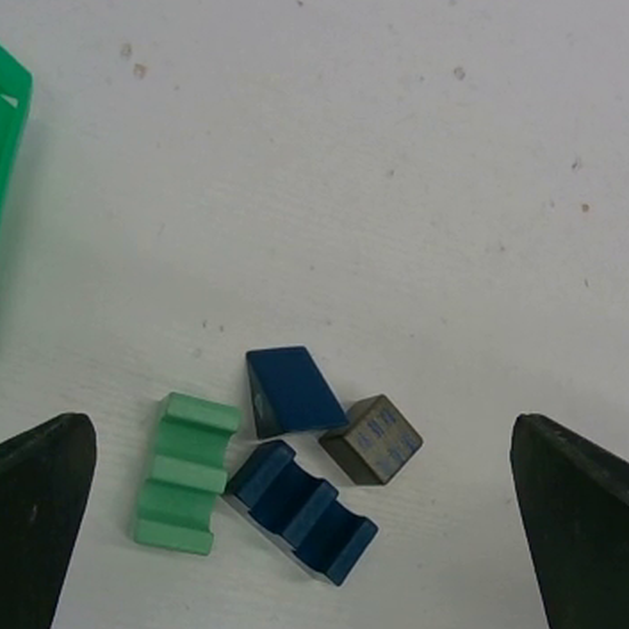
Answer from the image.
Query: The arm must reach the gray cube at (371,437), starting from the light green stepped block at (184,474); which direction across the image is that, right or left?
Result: right
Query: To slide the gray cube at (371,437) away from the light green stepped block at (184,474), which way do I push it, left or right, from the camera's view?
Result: right
